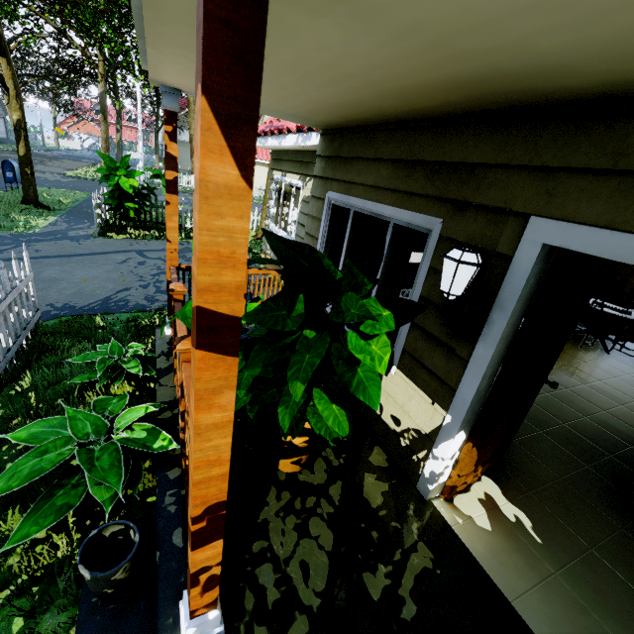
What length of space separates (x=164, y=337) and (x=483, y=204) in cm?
385

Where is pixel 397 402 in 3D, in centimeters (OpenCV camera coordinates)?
(74, 78, 289)

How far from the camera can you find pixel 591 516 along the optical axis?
107 inches

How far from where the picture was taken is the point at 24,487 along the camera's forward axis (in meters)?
2.58

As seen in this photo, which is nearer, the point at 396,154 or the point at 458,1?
the point at 458,1

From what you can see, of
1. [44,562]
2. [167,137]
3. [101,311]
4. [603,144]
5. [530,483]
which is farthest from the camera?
[101,311]

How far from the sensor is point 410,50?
4.47 feet

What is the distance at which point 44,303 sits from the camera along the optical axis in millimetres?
5363

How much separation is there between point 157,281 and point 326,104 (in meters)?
5.59

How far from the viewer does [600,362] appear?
235 inches

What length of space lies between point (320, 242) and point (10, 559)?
3941mm

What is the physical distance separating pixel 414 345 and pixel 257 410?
1400 mm

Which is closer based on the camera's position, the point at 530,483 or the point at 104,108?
the point at 530,483

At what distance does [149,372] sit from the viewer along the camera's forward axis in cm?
371

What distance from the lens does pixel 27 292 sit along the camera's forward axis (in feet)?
14.1

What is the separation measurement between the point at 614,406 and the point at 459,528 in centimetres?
382

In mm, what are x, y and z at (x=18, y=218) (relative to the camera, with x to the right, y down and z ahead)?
(-9341, -3083, 9914)

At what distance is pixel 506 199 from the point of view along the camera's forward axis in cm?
195

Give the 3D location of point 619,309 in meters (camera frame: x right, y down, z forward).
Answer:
(6.77, -0.17, 7.09)

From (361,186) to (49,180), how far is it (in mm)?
23069

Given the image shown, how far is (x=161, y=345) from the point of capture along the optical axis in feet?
13.0

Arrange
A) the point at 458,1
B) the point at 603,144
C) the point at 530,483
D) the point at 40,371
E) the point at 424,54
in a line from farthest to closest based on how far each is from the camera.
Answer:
the point at 40,371 → the point at 530,483 → the point at 603,144 → the point at 424,54 → the point at 458,1

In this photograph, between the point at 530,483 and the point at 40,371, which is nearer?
the point at 530,483
